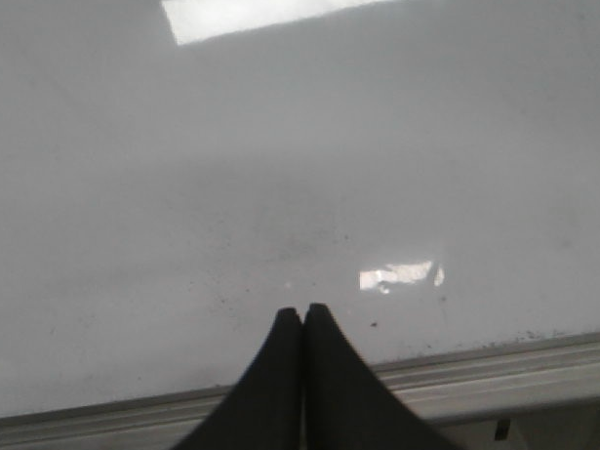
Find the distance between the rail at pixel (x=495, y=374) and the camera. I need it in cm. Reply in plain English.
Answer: The distance between the lens and the rail at pixel (x=495, y=374) is 14.9 centimetres.
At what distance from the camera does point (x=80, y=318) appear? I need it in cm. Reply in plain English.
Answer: Seen from the camera, point (x=80, y=318) lies at a depth of 17.3 centimetres.
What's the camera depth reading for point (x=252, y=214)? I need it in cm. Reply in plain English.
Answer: Point (x=252, y=214) lies at roughly 16.8 centimetres from the camera.
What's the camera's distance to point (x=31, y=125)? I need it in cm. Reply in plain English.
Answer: The distance between the lens and point (x=31, y=125) is 17.1 centimetres.
